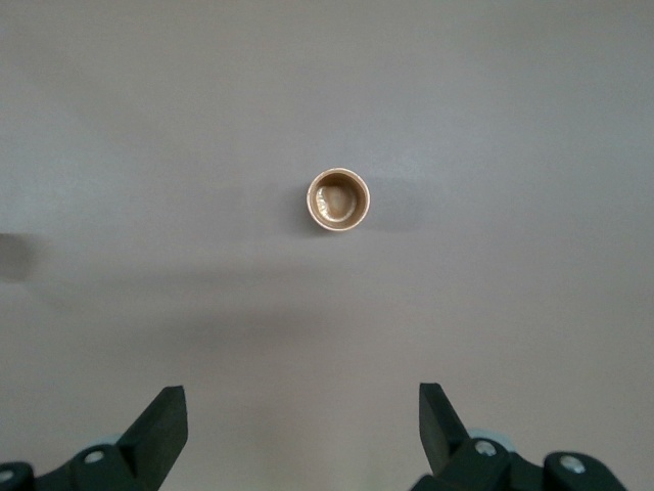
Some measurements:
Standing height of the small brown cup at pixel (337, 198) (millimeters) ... 97
